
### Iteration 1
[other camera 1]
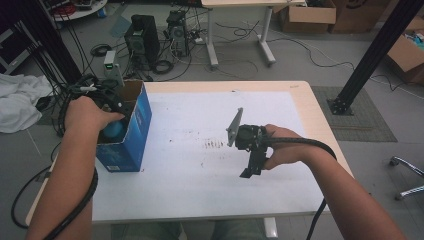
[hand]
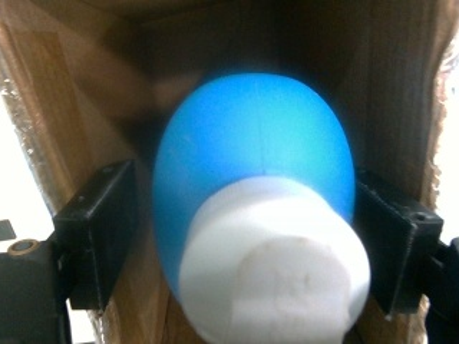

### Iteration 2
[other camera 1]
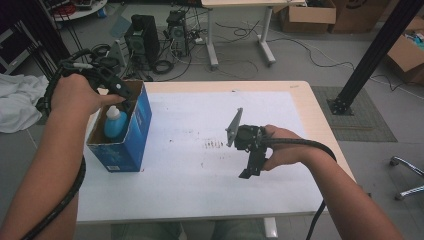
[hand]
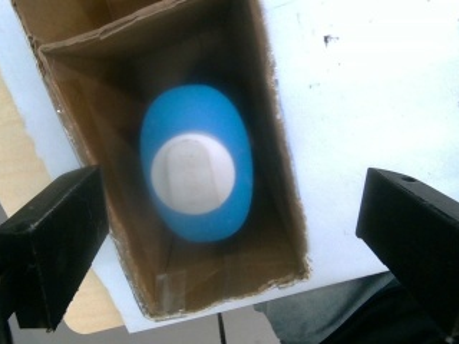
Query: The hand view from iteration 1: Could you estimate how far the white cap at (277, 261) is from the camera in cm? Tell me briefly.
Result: Close to 5.3cm.
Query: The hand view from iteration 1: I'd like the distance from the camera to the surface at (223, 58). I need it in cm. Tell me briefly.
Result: Looks like 22.0cm.
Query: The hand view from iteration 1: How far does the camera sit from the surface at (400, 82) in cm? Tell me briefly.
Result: I'd say 8.7cm.
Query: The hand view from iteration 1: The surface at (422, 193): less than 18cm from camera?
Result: Yes.
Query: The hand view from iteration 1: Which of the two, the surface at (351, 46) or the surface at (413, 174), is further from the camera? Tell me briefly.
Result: The surface at (351, 46), by depth.
